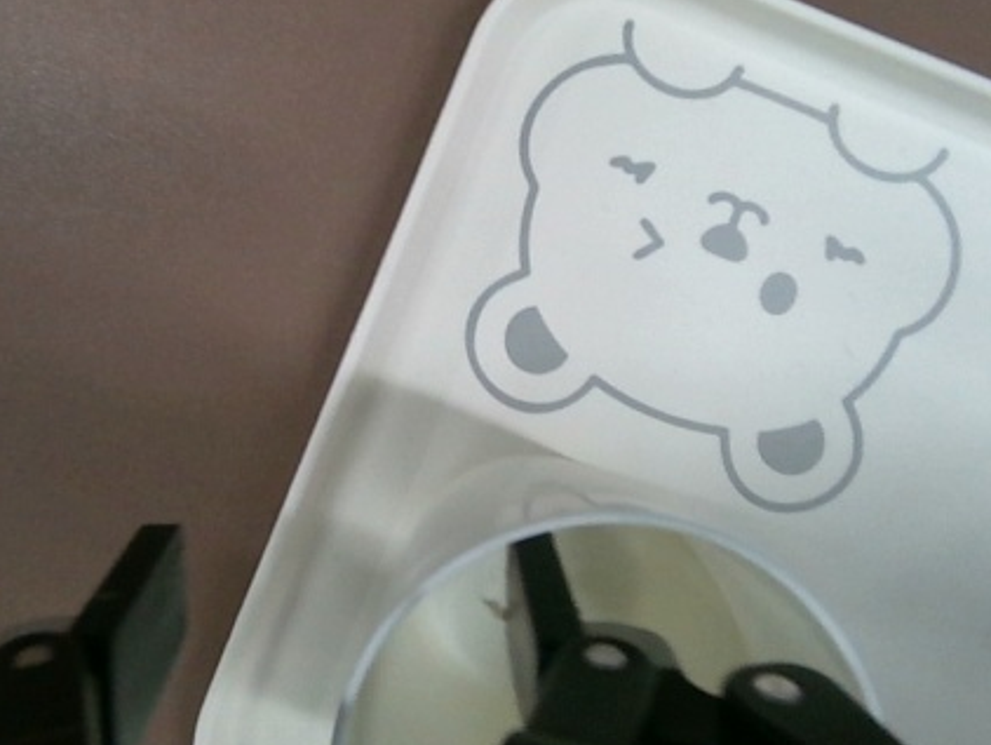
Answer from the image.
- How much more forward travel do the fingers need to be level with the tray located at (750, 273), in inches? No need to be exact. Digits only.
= 2
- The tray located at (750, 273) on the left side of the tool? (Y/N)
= N
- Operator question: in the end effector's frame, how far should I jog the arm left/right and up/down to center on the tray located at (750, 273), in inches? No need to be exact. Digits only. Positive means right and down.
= [4, -2]
